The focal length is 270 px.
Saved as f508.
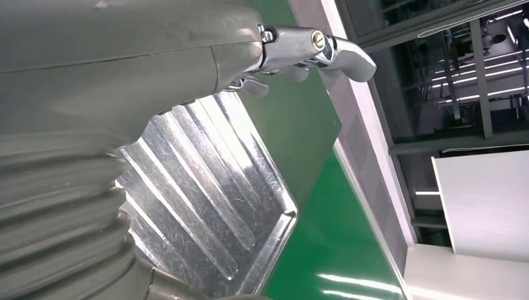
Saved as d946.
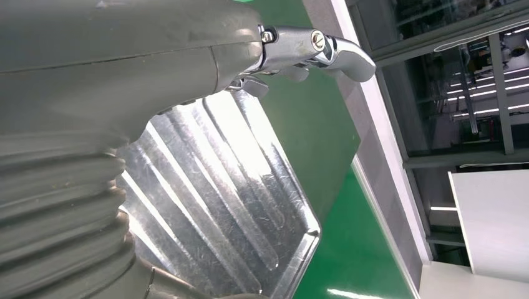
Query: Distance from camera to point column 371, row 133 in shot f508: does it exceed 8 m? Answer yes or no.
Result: No.
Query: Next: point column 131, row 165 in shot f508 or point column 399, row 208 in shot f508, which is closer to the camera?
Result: It looks like point column 131, row 165 in shot f508 is nearer.
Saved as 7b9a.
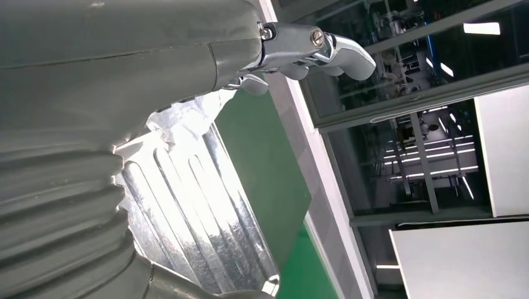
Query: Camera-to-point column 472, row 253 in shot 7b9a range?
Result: Close to 2.86 m.
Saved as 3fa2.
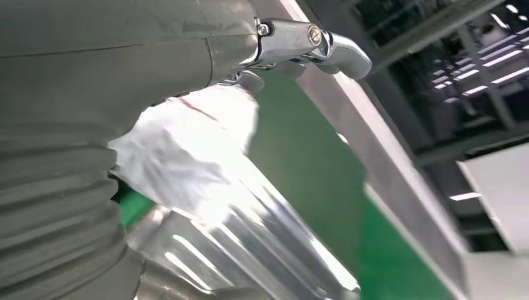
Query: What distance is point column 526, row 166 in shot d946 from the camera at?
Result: Looks like 2.55 m.
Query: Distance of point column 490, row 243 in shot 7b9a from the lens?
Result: The camera is 2.76 m from point column 490, row 243 in shot 7b9a.
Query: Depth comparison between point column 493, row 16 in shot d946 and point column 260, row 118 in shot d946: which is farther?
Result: Point column 493, row 16 in shot d946 is the farther one.
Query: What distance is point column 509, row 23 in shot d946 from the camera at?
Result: About 2.14 m from the camera.
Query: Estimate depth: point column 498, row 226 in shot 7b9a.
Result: Point column 498, row 226 in shot 7b9a sits about 2.68 m away.
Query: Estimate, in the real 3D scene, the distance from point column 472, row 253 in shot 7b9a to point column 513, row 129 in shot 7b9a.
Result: Roughly 1.37 m.
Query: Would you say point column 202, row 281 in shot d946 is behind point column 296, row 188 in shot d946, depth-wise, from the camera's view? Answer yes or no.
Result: No.
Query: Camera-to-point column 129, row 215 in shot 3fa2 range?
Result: It's 0.22 m away.
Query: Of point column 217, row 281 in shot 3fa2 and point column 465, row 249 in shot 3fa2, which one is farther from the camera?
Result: Farther: point column 465, row 249 in shot 3fa2
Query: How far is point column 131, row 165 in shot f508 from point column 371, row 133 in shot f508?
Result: 3.34 m
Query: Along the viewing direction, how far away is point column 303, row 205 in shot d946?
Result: Somewhere near 0.39 m.
